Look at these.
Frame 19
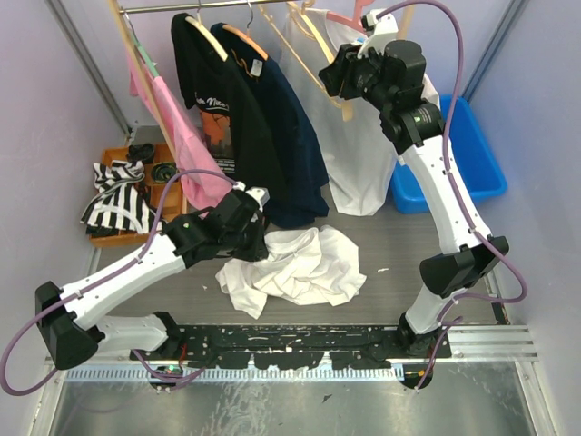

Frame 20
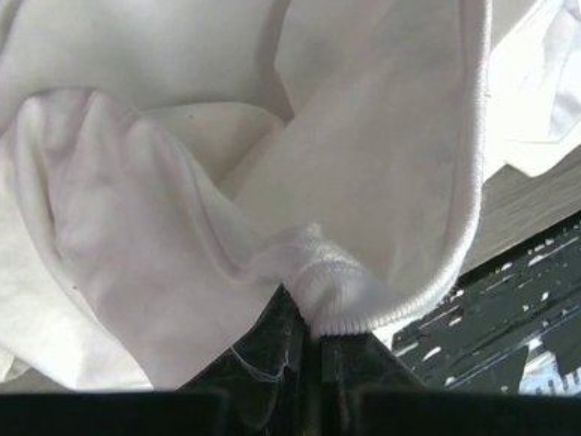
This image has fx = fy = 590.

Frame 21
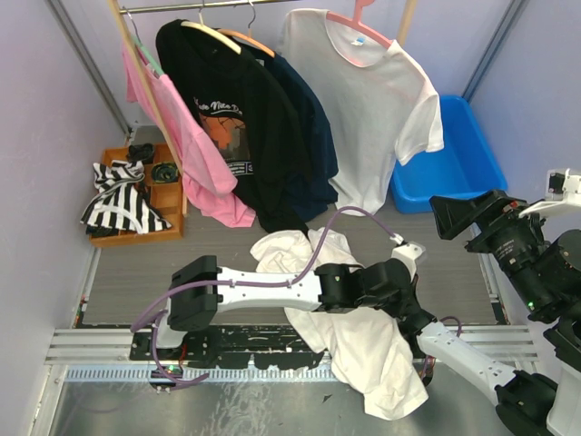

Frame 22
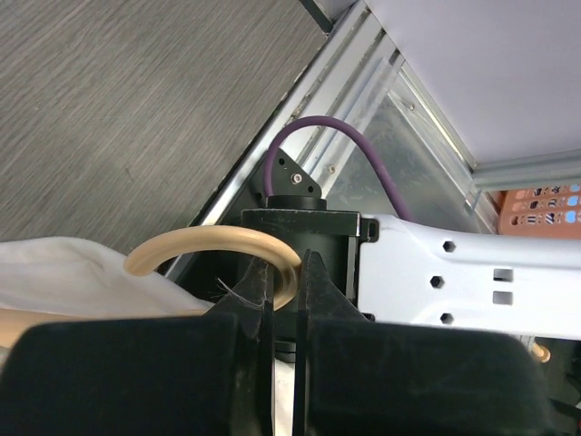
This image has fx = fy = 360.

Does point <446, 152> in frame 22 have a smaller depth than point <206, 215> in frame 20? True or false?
false

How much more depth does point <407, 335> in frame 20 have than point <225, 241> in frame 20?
16.5 cm

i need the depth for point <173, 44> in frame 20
28.0 cm

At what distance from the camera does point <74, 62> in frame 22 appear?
24.2 cm

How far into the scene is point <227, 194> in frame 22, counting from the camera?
30.0 cm

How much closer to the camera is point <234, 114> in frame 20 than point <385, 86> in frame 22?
13.1 cm

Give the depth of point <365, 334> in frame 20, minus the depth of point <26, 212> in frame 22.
-12.1 cm

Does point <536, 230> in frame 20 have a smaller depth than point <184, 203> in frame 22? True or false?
false

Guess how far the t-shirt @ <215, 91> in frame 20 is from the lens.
29.2 cm

